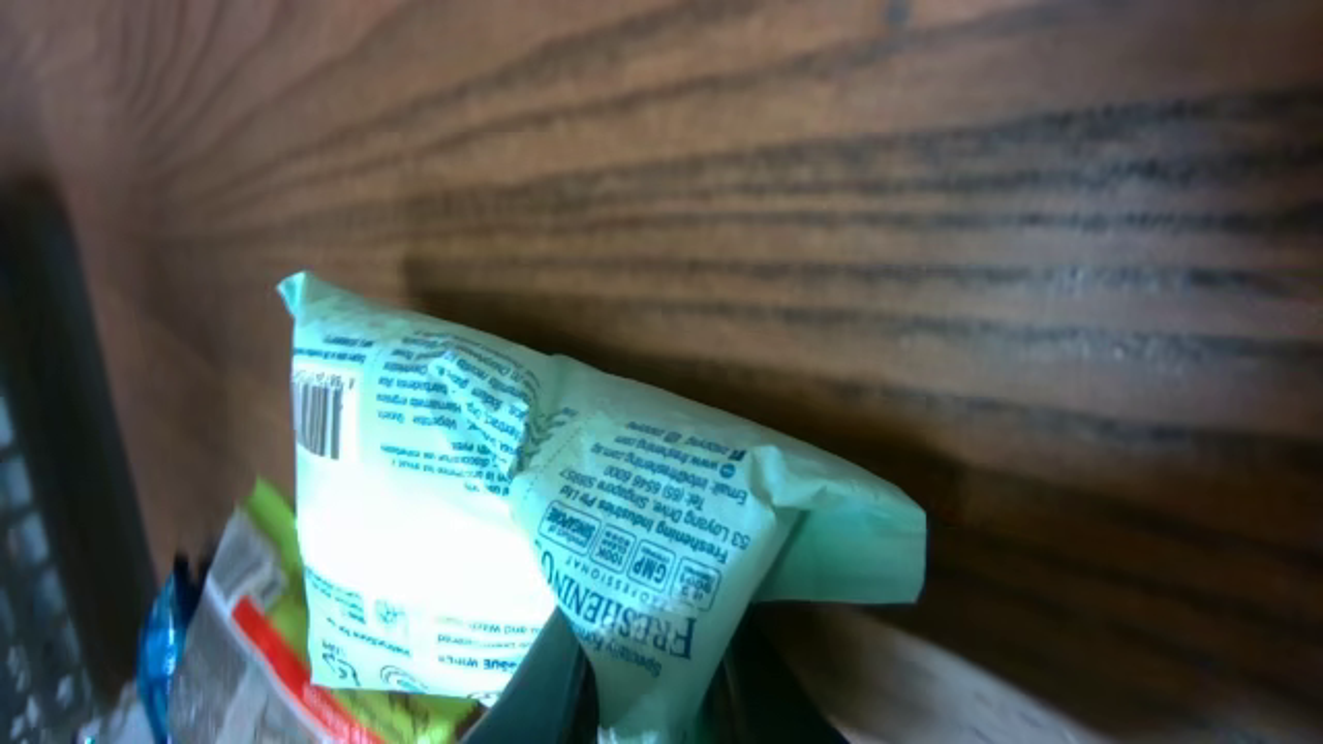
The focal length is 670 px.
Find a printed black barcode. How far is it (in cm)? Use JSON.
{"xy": [319, 395], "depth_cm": 10.7}
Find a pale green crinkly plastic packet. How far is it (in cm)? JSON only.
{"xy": [521, 484], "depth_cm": 8.7}
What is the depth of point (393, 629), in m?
0.11
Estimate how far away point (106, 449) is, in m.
0.40
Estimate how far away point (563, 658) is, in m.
0.07
